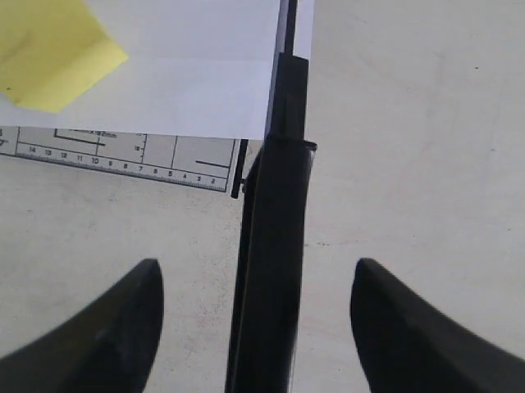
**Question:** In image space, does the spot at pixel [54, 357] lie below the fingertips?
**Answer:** yes

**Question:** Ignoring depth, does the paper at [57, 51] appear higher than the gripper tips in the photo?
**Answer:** yes

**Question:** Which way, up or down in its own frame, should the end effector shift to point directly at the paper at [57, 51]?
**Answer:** up

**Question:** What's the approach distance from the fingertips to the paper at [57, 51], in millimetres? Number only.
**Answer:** 121

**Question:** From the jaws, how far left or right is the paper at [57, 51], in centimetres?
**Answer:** left by 10.3

